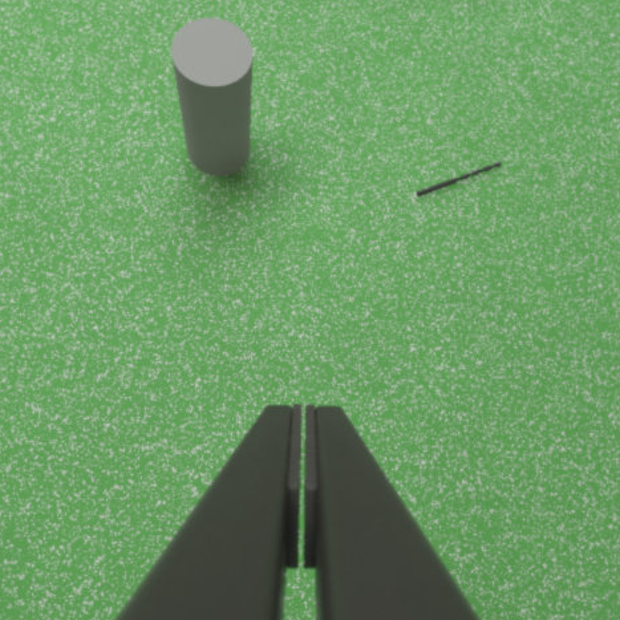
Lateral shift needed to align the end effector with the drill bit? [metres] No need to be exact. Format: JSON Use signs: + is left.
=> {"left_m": -0.09}
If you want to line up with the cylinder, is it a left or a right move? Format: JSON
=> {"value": "left"}
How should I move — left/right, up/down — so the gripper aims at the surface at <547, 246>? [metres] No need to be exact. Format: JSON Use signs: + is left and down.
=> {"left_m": -0.15, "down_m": -0.01}
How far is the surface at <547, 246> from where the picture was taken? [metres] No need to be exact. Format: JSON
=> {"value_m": 0.35}
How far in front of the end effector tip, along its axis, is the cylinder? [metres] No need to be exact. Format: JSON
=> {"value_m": 0.17}
